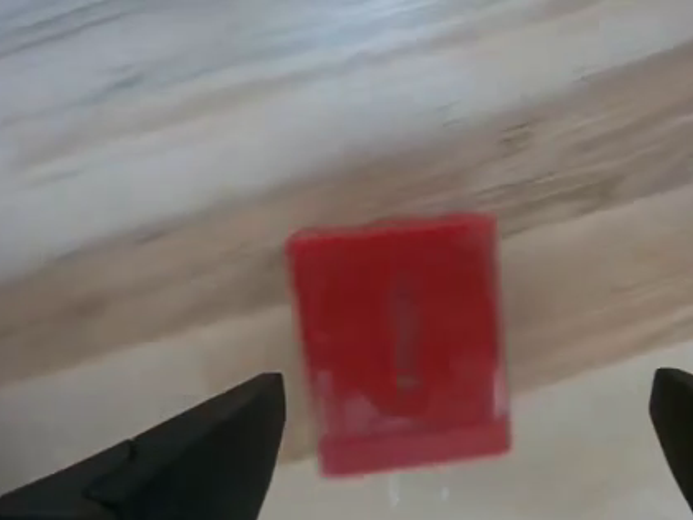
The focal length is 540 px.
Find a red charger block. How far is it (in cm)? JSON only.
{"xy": [395, 280], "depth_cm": 12.1}
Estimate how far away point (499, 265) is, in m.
0.149
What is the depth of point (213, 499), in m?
0.077
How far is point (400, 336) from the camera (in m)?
0.124
